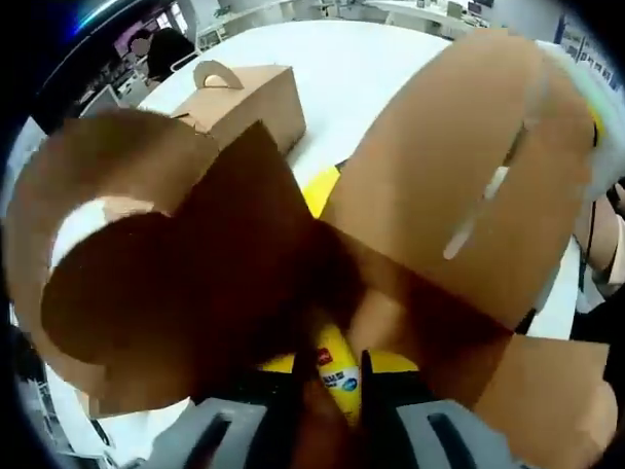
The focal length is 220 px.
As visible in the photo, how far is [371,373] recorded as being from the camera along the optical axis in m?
0.077

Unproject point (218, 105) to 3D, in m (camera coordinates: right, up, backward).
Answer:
(-0.072, 0.098, -0.132)

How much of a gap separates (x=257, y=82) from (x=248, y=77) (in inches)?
0.72

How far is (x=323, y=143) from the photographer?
207 mm

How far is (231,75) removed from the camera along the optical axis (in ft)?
0.423

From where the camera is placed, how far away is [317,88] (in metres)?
0.255

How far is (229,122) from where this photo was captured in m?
0.133

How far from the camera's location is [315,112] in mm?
231

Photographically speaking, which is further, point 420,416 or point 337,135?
point 337,135

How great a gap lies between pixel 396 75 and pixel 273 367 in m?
0.381

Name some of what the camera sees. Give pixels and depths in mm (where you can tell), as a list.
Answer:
- opened paper box (290, 254)
- closed paper box (251, 105): 140 mm

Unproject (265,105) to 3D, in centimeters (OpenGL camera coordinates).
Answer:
(-3.9, 10.6, -15.2)

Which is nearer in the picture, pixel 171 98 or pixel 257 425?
pixel 257 425

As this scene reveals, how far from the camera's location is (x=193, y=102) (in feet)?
0.472

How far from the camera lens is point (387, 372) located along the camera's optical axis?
0.075 m

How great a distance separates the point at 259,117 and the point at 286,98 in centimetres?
3.5

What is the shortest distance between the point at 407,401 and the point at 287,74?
0.224m

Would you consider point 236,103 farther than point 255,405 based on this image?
Yes
